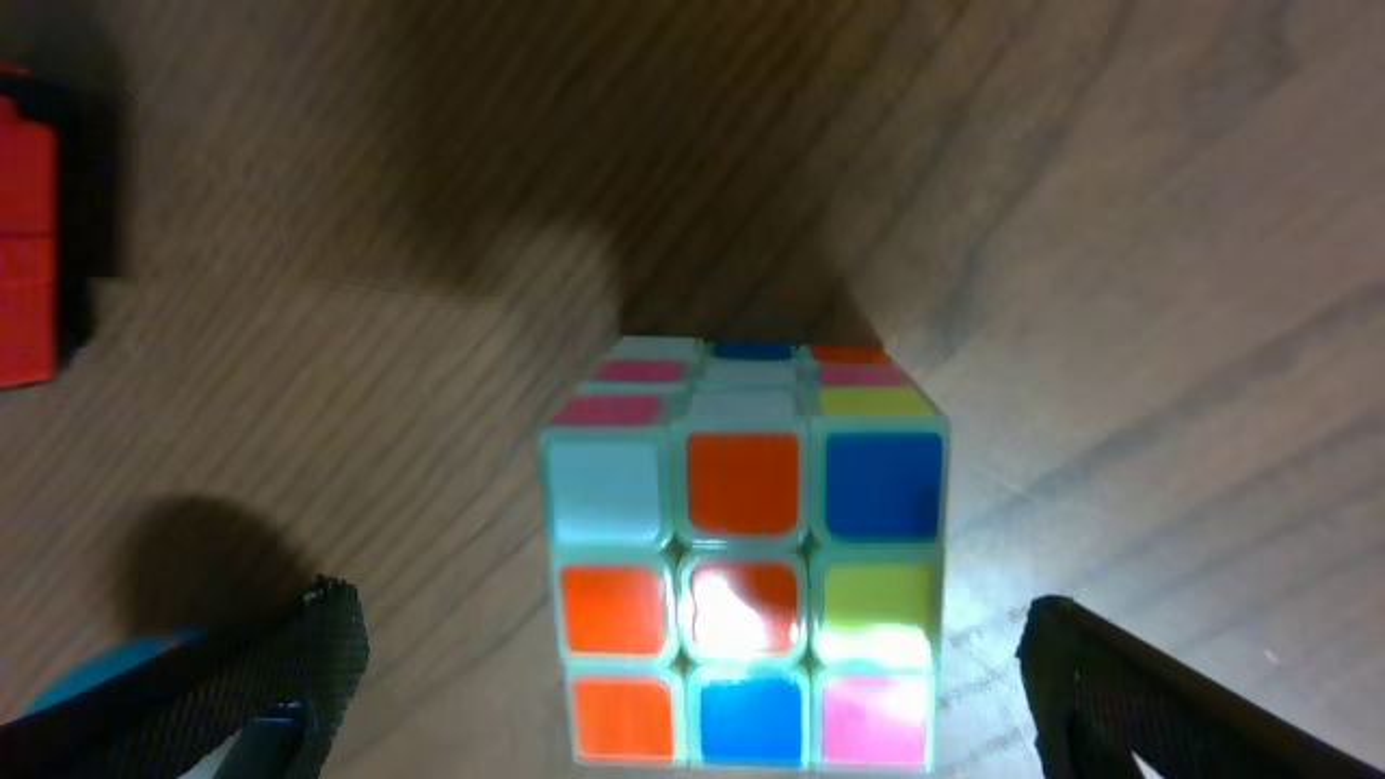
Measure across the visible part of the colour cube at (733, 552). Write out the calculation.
True size ≈ 5.3 cm
Endpoints: (552, 549), (942, 557)
Apparent size = √((942 - 552)² + (557 - 549)²) = 390 px
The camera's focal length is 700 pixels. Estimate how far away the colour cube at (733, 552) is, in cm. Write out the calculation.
Depth = focal length · true size / apparent size = 700 · 5.3 / 390 = 9.5 cm
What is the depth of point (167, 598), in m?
0.178
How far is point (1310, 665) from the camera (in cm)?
15.3
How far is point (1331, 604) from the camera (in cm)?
14.9
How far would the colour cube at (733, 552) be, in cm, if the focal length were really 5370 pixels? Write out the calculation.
Depth = focal length · true size / apparent size = 5370 · 5.3 / 390 = 73.0 cm
